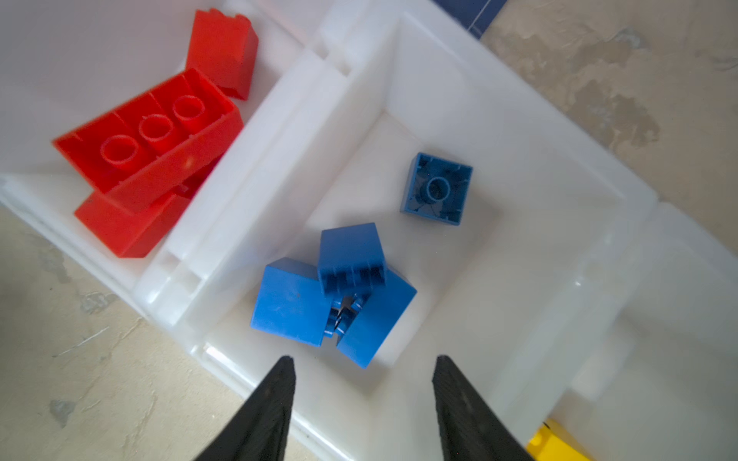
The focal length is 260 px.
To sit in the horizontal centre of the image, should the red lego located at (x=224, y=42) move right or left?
right

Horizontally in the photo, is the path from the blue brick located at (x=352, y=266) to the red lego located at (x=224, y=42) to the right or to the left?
left

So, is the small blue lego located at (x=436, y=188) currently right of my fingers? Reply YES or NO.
YES

